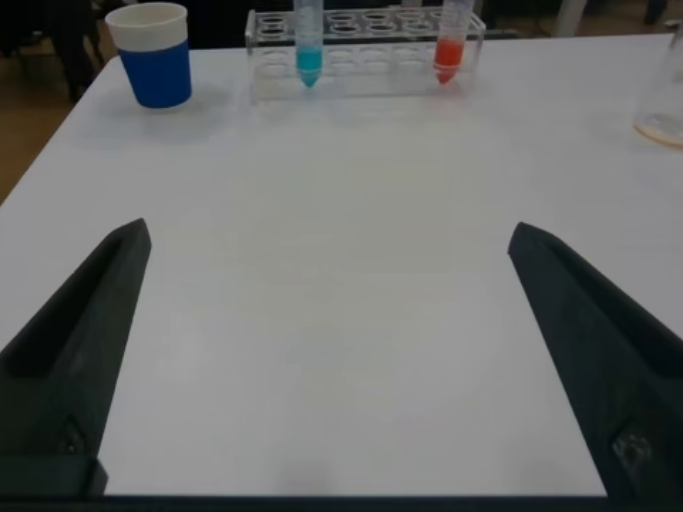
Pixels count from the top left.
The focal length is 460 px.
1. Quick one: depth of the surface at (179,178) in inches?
15.0 in
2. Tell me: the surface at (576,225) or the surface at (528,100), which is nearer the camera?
the surface at (576,225)
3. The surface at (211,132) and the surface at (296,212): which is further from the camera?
the surface at (211,132)
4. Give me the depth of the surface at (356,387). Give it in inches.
9.8 in
